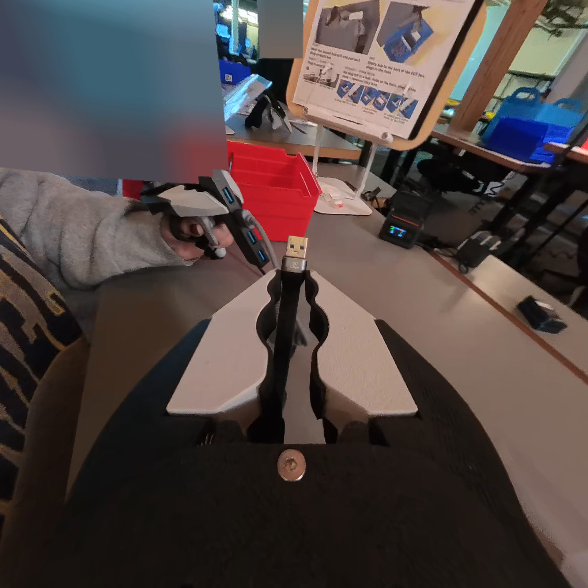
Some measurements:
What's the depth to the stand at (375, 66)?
About 48.5cm.

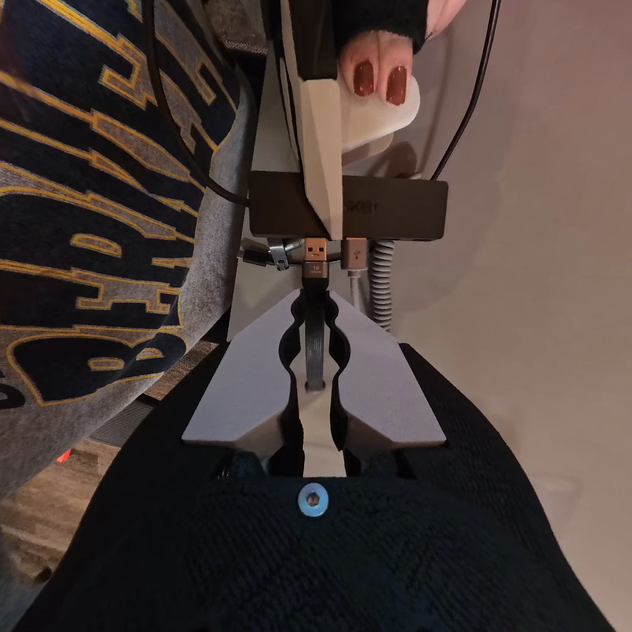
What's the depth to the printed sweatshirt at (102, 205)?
About 15.2cm.

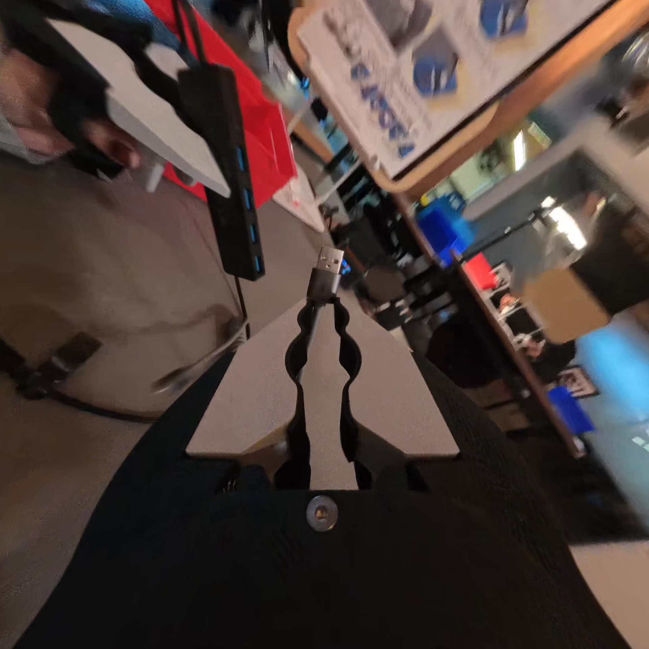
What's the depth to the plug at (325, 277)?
About 15.0cm.

